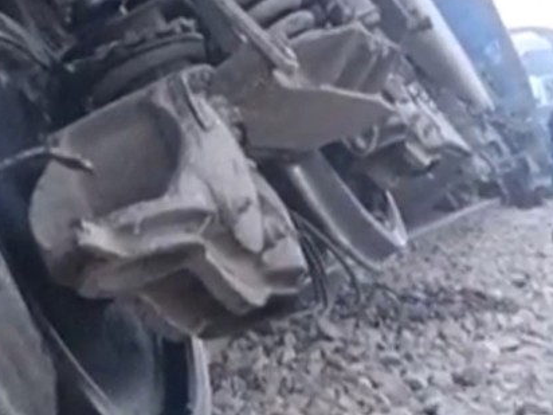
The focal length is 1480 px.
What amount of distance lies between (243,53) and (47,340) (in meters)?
0.68

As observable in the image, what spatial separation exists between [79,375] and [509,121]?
32.3 ft

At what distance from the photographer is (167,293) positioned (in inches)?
102

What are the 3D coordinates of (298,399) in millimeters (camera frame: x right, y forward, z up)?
(57, 3825, -492)

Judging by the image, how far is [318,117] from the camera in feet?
10.2

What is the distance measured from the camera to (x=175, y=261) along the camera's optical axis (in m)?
2.48

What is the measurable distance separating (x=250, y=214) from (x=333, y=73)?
25.9 inches

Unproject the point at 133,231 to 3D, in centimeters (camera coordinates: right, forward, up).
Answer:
(-24, 244, -4)

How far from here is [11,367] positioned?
2539mm

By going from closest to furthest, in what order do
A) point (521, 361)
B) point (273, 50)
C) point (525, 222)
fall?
1. point (273, 50)
2. point (521, 361)
3. point (525, 222)

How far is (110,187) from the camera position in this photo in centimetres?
267

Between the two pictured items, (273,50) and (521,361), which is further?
(521,361)

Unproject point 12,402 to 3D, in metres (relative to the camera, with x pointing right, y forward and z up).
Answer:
(-0.44, 2.47, -0.32)

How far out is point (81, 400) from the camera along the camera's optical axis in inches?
104

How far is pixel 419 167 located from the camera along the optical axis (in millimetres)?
4909

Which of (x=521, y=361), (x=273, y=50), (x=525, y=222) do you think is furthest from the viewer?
(x=525, y=222)

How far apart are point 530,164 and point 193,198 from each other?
10711 millimetres

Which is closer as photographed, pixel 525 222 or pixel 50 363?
pixel 50 363

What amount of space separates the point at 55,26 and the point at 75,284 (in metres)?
0.86

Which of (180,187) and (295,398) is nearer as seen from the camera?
(180,187)

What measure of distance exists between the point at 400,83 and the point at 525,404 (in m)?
1.36

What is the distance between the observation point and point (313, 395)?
3.89 metres

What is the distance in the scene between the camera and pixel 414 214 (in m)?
8.54
